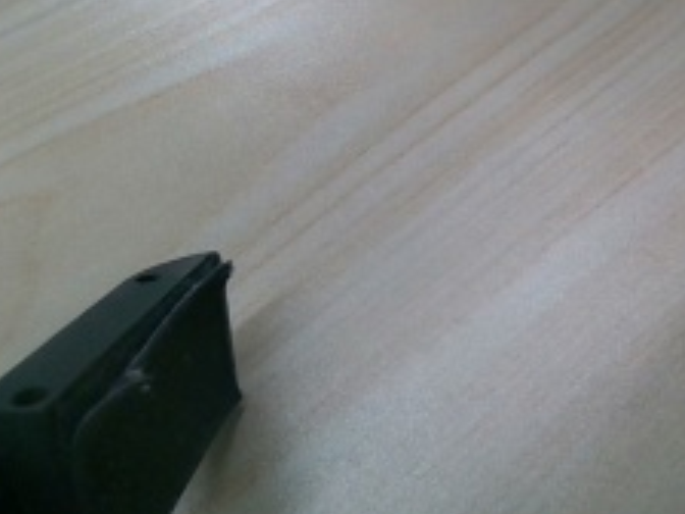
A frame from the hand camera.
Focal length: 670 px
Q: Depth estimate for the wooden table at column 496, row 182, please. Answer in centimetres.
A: 11 centimetres
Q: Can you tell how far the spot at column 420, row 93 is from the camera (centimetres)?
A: 12 centimetres
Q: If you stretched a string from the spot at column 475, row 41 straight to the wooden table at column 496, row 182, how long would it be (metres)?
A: 0.03 metres
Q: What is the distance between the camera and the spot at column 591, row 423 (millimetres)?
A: 94 millimetres
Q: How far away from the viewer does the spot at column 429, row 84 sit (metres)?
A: 0.13 metres
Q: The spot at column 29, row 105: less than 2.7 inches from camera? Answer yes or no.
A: no
